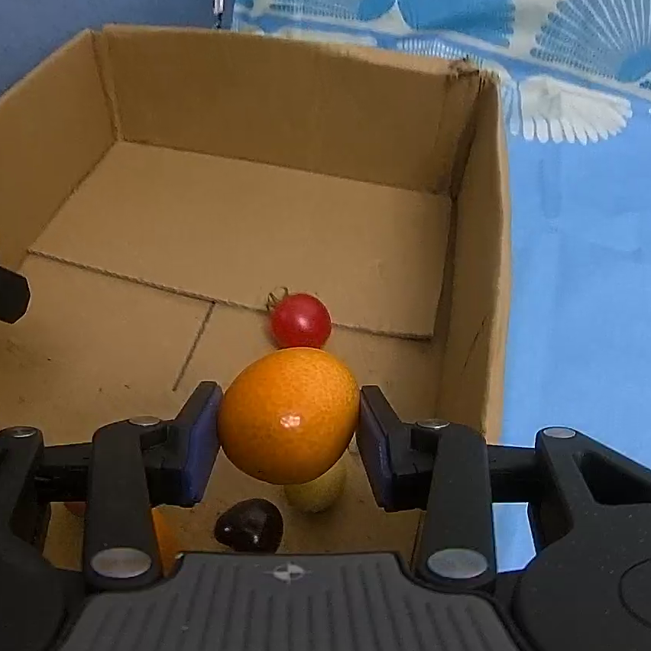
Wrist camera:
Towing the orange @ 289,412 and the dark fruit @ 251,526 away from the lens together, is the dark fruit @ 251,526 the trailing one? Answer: no
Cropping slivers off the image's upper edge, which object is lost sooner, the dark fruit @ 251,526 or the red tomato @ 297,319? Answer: the red tomato
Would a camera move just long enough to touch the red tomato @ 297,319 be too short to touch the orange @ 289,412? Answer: no
